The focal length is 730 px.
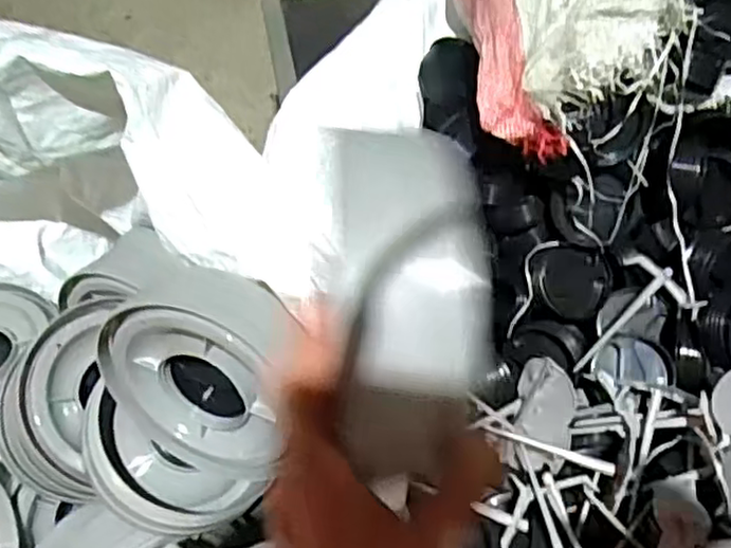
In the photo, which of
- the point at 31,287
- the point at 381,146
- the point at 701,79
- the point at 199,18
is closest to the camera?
the point at 381,146

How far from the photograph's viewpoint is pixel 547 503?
555mm

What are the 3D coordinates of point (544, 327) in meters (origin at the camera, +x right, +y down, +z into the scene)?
(0.152, 0.046, 0.620)

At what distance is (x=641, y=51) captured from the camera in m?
0.546

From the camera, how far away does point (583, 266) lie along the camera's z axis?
2.132ft

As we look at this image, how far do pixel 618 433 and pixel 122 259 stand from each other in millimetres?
501

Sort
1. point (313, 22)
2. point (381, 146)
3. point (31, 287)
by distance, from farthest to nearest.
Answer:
1. point (313, 22)
2. point (31, 287)
3. point (381, 146)

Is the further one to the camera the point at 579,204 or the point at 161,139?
the point at 579,204

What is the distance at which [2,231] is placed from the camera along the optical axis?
764mm

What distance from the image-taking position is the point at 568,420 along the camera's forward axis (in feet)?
1.908

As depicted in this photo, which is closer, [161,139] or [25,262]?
[161,139]

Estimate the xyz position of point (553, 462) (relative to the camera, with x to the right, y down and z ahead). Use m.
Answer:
(0.150, 0.150, 0.577)

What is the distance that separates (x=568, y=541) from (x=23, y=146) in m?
0.532

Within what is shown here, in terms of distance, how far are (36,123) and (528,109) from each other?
0.393 m

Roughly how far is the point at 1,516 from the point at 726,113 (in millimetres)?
725

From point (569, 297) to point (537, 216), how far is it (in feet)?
0.253

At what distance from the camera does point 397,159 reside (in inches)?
10.49

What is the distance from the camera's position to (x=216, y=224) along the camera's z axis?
1.658 feet

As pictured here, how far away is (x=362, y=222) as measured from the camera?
0.265 meters

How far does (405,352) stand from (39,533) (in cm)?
55.2

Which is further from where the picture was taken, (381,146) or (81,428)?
(81,428)

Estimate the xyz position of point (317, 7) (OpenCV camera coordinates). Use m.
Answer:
(-0.058, -0.323, 0.882)

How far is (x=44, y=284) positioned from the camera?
0.777 m
